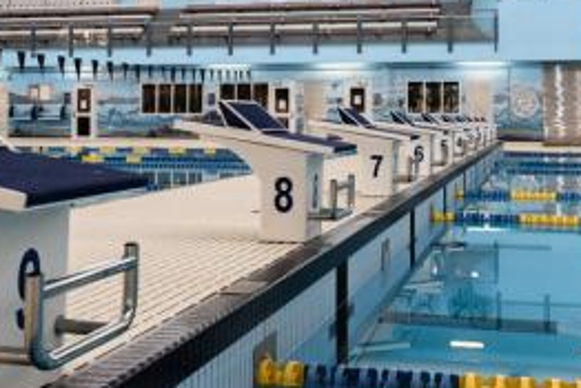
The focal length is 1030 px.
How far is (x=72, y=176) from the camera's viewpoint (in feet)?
8.50

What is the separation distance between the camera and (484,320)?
6338 millimetres

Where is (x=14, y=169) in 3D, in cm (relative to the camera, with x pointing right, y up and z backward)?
(-68, 6, -258)

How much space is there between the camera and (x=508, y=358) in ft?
17.6

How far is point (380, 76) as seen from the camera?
25908 mm

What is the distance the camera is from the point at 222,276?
4.74 meters

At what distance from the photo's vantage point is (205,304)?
13.1ft

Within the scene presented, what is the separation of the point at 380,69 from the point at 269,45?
319 cm

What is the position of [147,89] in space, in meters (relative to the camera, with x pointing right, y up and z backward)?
(-3.86, 2.83, -27.83)

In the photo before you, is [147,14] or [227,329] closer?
[227,329]

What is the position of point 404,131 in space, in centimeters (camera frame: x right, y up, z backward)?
(117, 64, -1054)

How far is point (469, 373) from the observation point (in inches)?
192

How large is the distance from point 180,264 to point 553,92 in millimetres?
20724

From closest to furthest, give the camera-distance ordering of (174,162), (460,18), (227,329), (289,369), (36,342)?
(36,342), (227,329), (289,369), (174,162), (460,18)

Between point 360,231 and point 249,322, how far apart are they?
7.50 feet

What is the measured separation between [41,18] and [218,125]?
22.6m

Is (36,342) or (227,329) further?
(227,329)

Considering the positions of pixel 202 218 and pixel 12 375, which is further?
pixel 202 218

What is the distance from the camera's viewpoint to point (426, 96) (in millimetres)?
25885

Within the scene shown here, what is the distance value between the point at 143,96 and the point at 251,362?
78.9 feet

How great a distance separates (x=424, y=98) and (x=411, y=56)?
100 inches

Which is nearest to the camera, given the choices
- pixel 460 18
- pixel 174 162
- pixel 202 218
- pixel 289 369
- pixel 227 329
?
pixel 227 329

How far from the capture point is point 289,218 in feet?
19.2
